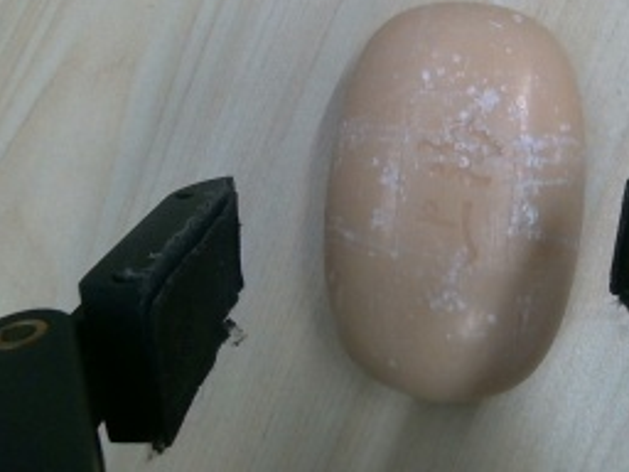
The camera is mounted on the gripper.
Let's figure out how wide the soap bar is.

~5.8 cm.

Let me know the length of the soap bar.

~9.0 cm.

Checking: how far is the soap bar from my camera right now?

~11.4 cm.

